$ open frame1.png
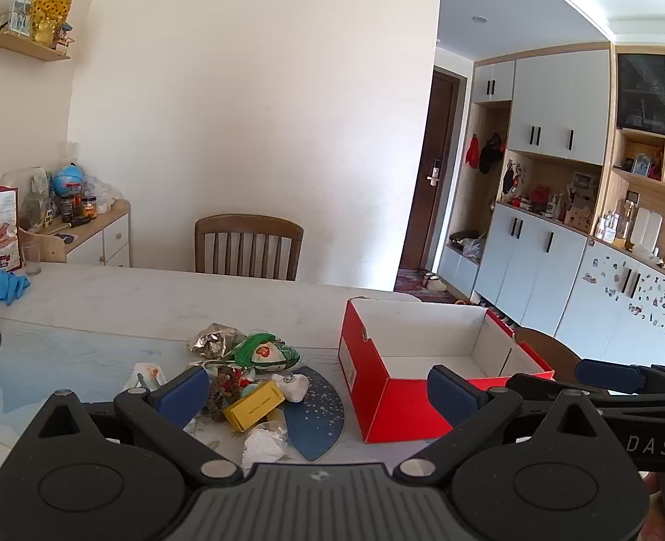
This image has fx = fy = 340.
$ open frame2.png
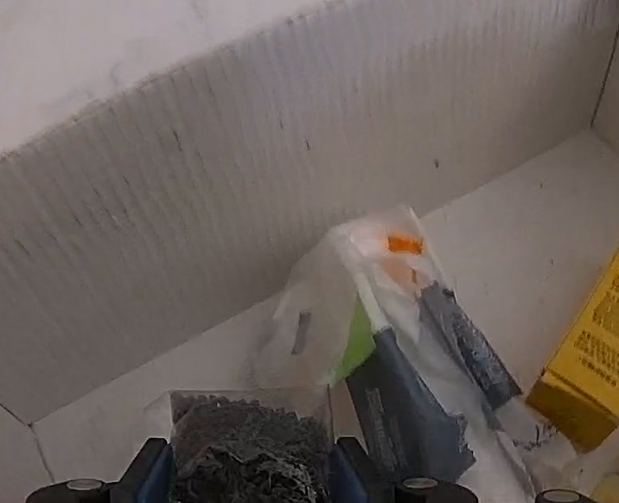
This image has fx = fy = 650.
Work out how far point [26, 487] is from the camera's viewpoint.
17.6 centimeters
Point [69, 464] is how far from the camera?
20.9 centimeters
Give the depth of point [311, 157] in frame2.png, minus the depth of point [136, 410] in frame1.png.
12.6 centimeters
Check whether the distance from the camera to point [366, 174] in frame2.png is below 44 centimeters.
Yes
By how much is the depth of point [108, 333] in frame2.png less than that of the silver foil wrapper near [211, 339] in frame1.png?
28.5 centimeters
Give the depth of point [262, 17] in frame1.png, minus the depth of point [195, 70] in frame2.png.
97.2 centimeters
